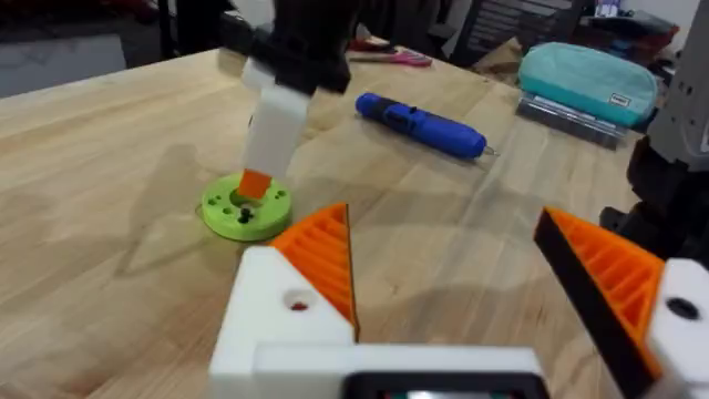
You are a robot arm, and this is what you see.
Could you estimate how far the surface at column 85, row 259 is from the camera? 0.330 m
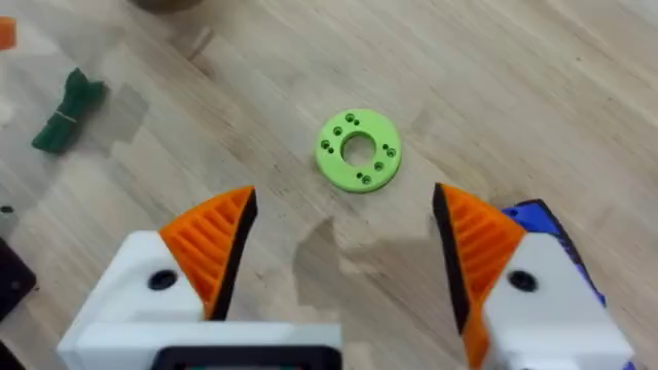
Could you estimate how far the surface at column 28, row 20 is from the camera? 0.467 m
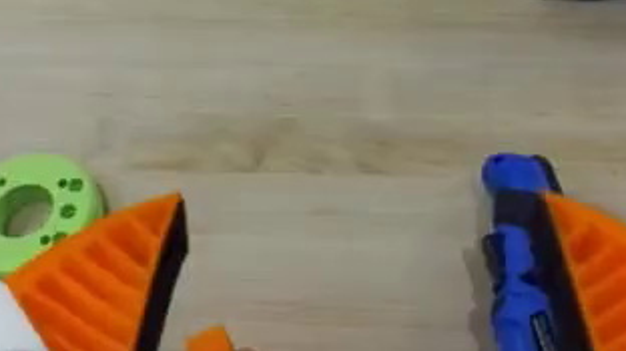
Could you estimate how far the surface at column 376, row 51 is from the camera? 0.531 m
